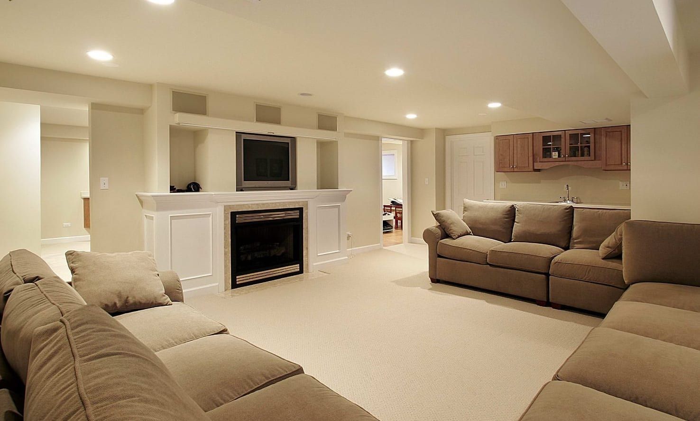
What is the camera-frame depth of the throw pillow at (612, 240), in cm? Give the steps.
Edge pixels: (618, 225), (617, 257)
True span across the view: about 28.0 cm
Span in the image = sqrt((618 - 617)^2 + (257 - 225)^2) = 32 px
Focal length: about 400 px
Distance = focal length * true span / span in the image = 400 * 28.0 / 32 = 350.0 cm
